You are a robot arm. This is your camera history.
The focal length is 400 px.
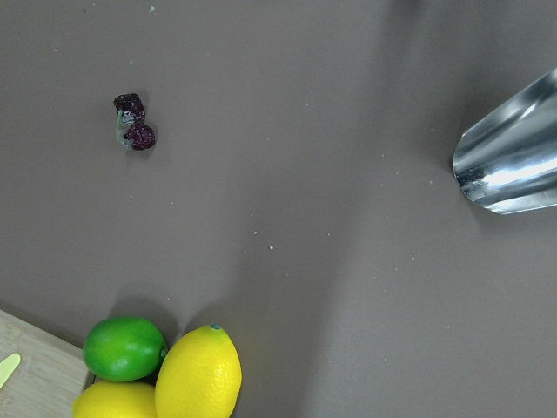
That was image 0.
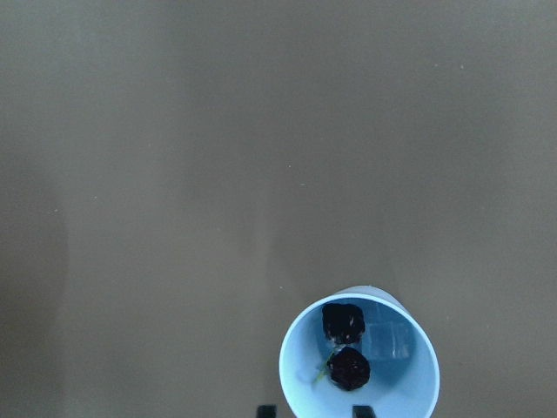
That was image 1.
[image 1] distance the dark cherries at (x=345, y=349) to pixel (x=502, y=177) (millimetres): 146
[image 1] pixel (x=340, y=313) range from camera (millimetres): 256
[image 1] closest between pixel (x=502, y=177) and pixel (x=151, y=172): pixel (x=502, y=177)
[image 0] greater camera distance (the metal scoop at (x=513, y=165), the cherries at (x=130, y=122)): cherries
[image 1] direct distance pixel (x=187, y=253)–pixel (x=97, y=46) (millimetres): 191
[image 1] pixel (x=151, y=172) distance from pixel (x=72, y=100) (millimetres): 101
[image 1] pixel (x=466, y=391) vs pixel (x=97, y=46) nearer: pixel (x=466, y=391)
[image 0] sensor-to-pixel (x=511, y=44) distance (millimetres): 313
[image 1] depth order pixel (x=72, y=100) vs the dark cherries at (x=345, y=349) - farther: pixel (x=72, y=100)
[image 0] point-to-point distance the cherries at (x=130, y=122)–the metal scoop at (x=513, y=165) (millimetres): 315
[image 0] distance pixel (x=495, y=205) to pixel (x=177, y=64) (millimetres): 294
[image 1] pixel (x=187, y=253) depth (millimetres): 313
